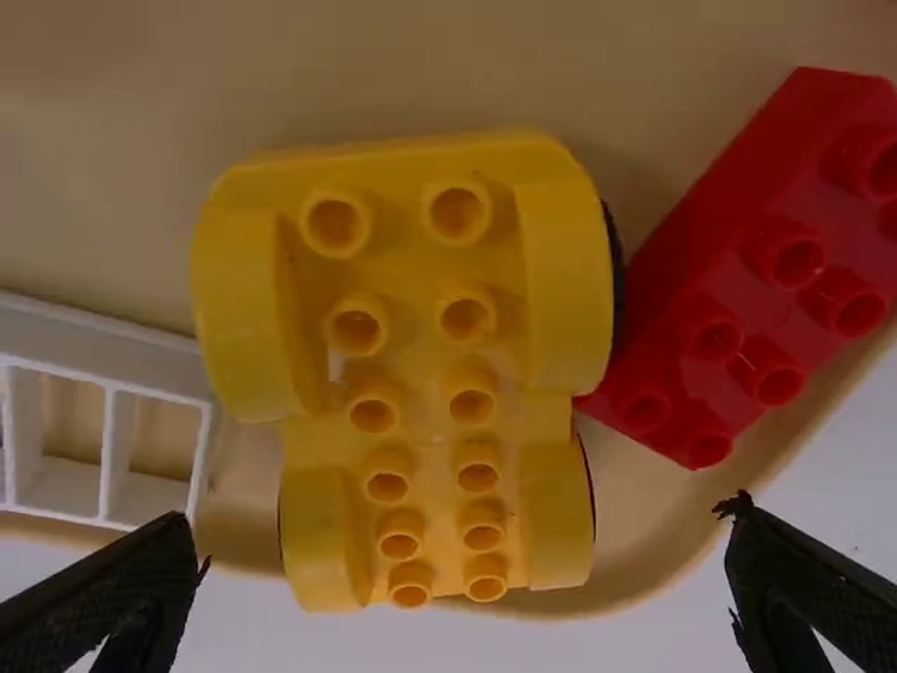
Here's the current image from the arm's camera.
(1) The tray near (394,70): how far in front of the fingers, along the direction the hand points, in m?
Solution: About 0.024 meters.
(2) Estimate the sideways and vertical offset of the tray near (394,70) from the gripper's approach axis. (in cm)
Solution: 1.1 centimeters left and 7.3 centimeters up.
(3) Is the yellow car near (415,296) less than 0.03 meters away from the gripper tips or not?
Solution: No.
